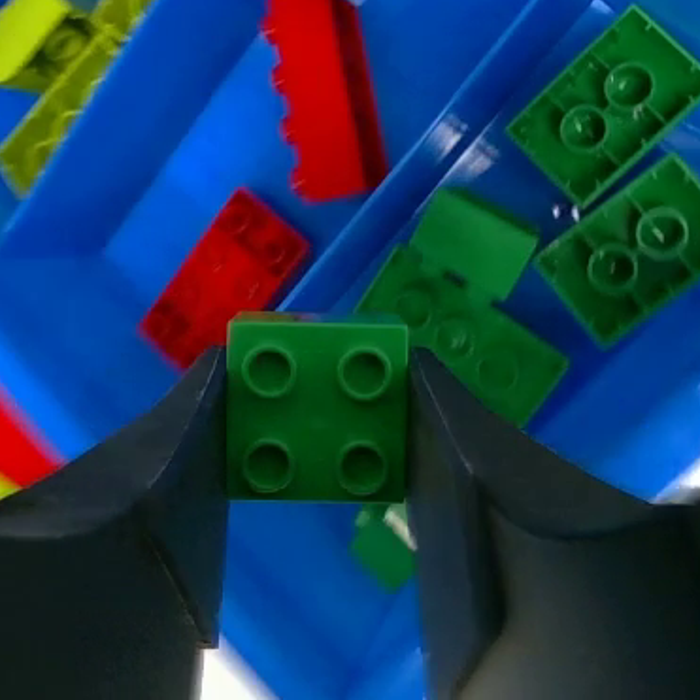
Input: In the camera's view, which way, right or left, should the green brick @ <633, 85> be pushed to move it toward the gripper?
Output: Left.
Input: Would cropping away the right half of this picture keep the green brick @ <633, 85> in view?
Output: No.
